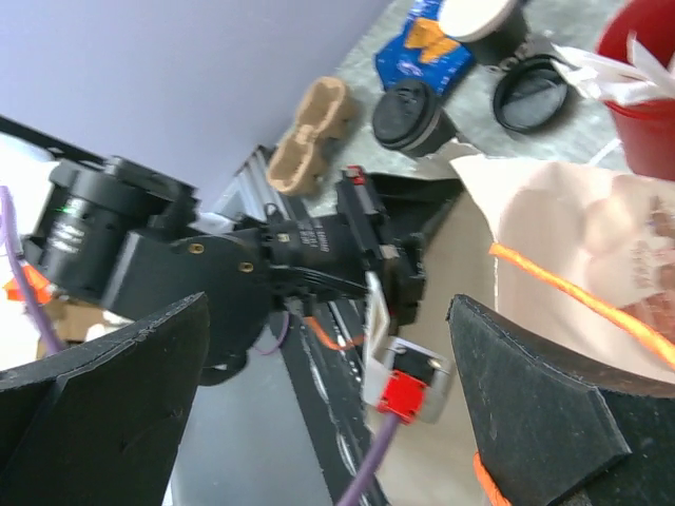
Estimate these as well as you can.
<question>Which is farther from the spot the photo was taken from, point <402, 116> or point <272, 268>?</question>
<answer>Point <402, 116> lies farther out.</answer>
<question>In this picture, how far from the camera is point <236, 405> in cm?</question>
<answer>The depth is 72.2cm.</answer>
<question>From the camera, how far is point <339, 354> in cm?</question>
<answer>Depth: 60.3cm.</answer>
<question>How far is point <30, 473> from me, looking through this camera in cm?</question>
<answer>About 6.6cm.</answer>
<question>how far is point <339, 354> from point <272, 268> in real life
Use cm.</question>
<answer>Somewhere around 39.1cm.</answer>
